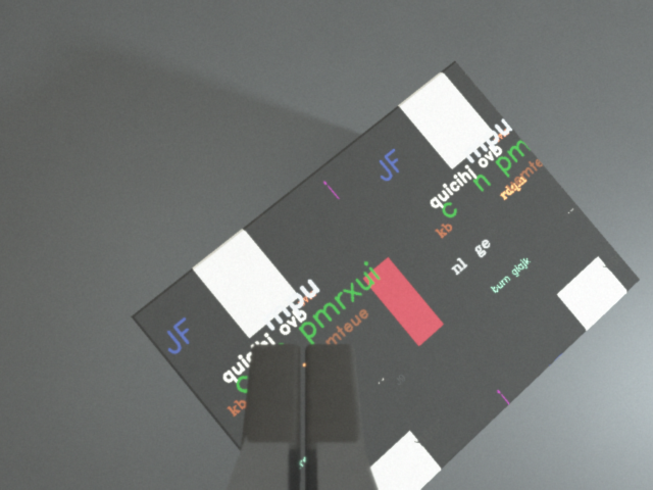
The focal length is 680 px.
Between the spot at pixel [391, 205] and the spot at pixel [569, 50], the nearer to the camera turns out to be the spot at pixel [391, 205].
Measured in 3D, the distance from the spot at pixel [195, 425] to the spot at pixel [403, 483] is 5 in.
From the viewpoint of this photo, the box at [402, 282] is 9 in away.
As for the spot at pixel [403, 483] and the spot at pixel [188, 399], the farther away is the spot at pixel [188, 399].
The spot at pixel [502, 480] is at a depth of 12 in.
